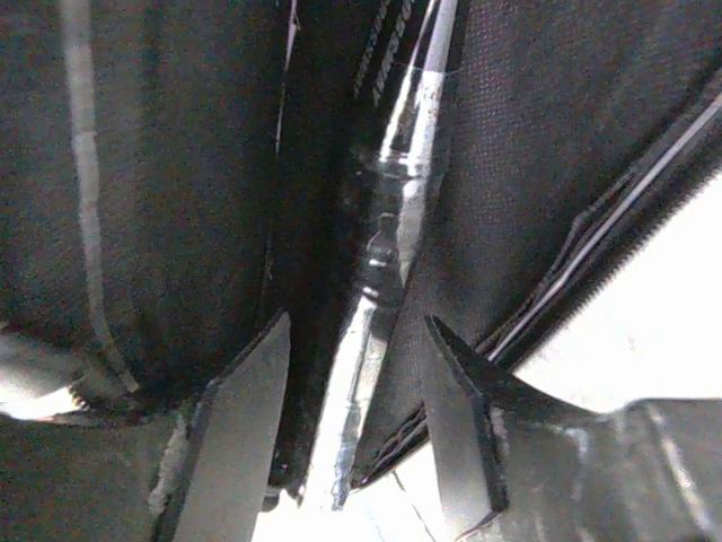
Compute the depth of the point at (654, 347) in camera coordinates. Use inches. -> 4.1 inches.
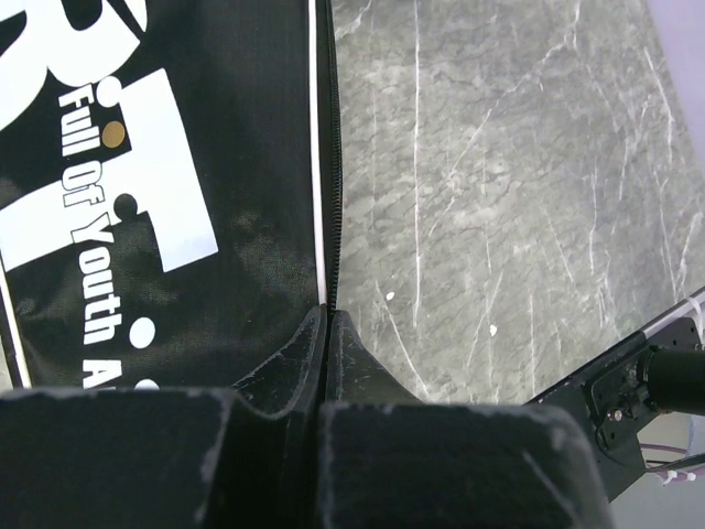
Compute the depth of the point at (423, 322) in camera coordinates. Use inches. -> 13.6 inches.
